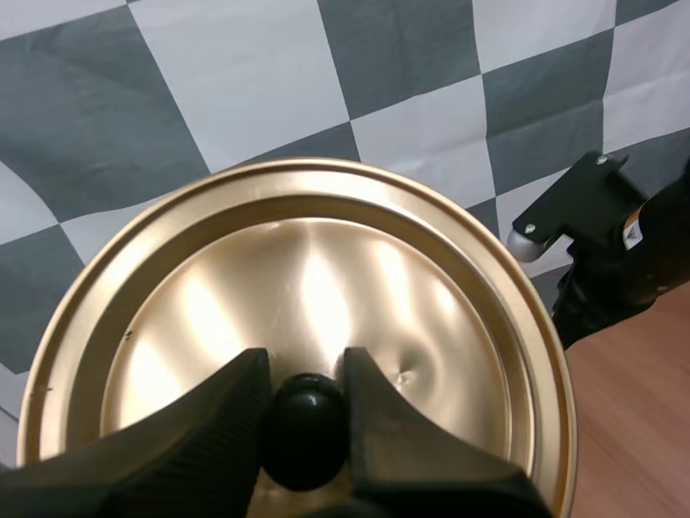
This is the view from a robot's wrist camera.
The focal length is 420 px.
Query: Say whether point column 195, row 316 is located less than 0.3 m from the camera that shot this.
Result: yes
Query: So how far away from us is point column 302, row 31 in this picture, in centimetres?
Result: Looks like 40.1 cm.
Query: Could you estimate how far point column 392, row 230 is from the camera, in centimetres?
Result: Estimated at 14.9 cm.
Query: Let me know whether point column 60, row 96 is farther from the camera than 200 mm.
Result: yes
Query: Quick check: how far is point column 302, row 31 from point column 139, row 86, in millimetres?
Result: Close to 160 mm.
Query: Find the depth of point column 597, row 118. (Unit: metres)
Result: It's about 0.524 m away.
